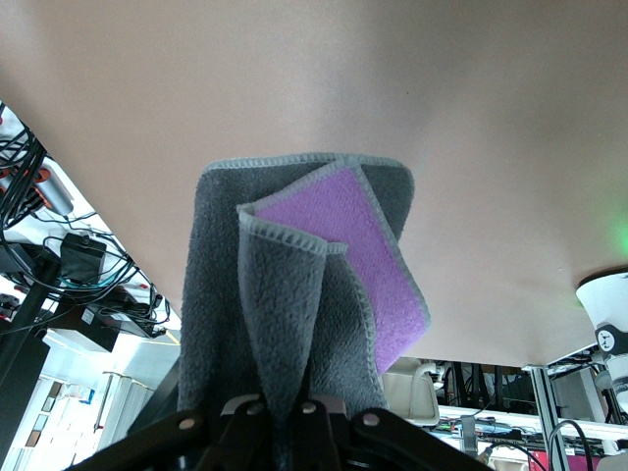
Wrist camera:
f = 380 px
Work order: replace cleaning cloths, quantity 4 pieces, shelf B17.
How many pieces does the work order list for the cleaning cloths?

The work order lists 4 pieces.

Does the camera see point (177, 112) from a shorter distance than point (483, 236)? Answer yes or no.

Yes.

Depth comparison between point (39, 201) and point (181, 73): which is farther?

Point (39, 201).

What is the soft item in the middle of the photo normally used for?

It is normally used for wiping and drying surfaces.

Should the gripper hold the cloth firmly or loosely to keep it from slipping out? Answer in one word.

Firmly

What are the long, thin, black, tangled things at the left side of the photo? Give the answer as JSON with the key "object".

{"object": "cables"}

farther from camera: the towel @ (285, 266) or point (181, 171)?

Point (181, 171).

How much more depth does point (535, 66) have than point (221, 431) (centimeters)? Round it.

26 centimetres.

